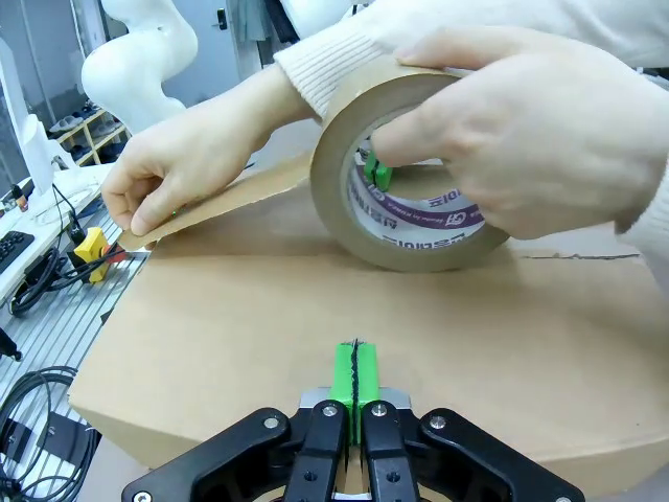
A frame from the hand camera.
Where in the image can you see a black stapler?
Not in the image
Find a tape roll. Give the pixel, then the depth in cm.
(349, 198), 19.5cm
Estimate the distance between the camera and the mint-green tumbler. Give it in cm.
Can't see any mint-green tumbler
